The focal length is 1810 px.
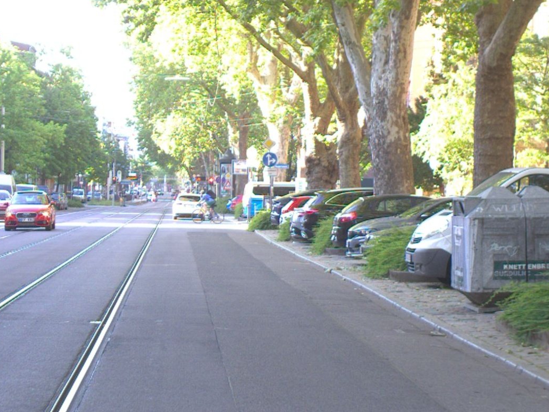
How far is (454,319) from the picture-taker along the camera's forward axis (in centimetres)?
2214

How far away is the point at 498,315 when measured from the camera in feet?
75.6

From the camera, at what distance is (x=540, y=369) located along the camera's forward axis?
16.3 metres

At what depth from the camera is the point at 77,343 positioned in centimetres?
1729

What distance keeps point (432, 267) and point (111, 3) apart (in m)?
31.7

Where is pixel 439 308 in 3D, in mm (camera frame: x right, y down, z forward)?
(2195, 1355, 24217)

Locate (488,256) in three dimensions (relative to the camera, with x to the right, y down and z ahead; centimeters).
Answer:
(275, 64, 2346)

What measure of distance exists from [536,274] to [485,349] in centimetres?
504

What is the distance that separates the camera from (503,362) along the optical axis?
17275mm

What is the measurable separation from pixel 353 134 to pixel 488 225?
48212 millimetres

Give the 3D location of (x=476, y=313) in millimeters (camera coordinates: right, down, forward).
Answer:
(2542, 1345, 22903)

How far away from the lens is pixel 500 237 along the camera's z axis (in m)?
23.5

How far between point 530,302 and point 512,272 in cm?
364

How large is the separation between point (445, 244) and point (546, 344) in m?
10.1

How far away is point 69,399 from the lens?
42.1 ft

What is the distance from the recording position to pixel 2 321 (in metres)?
20.0

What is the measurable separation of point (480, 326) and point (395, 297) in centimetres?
634

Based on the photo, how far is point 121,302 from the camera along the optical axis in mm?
23337
